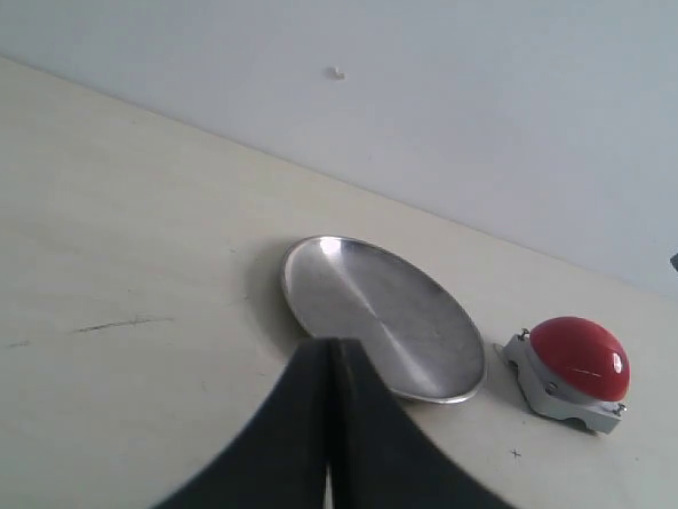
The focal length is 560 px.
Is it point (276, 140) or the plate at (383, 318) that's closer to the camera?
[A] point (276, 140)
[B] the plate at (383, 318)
B

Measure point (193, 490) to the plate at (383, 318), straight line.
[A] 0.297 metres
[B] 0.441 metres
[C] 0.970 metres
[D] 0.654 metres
B

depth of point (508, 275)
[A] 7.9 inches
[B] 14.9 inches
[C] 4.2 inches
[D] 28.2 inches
D

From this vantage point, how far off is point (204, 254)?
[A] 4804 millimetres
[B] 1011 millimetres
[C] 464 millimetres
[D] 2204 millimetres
C

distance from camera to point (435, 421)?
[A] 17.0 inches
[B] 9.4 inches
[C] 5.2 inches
A

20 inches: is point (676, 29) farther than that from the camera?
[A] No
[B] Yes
B

